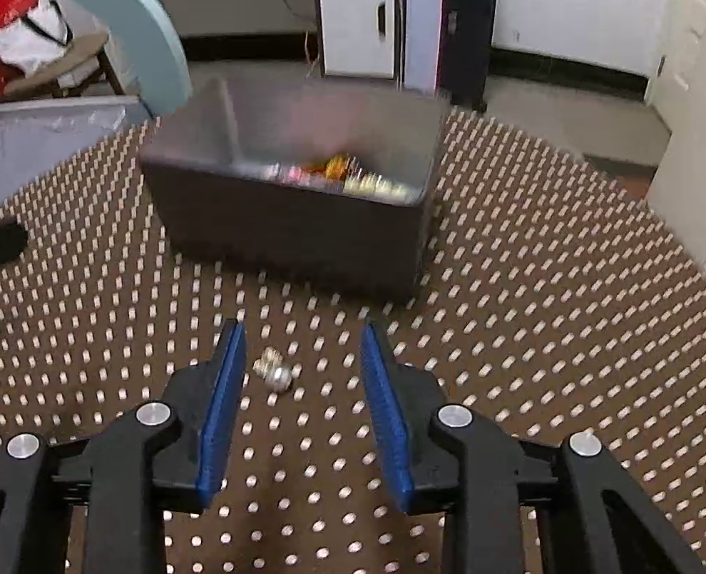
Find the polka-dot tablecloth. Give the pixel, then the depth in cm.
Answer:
(552, 301), 21.5 cm

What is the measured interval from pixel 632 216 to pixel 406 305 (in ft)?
0.568

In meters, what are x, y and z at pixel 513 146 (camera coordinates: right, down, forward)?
(0.119, -0.098, 0.296)

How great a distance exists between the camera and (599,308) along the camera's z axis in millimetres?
209

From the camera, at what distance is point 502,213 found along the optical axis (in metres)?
0.255

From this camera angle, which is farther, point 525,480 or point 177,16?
point 177,16

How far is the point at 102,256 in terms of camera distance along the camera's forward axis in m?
0.233

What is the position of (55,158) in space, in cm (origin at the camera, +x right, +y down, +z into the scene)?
(-50.2, -20.5, 60.2)

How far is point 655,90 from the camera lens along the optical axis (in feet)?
5.578

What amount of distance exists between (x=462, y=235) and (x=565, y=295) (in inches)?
2.66

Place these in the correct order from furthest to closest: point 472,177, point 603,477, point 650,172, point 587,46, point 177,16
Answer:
point 177,16
point 587,46
point 650,172
point 472,177
point 603,477

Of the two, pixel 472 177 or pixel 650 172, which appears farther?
pixel 650 172

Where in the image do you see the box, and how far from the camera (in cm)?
(295, 187), 17.3 cm

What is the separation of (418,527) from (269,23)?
2299 millimetres

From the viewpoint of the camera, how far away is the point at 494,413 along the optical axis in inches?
7.02

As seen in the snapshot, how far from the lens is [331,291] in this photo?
0.723ft

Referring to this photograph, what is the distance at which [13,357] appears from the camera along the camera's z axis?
0.608 ft

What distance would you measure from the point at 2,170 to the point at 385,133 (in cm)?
75.5

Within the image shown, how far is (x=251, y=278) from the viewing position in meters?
0.225
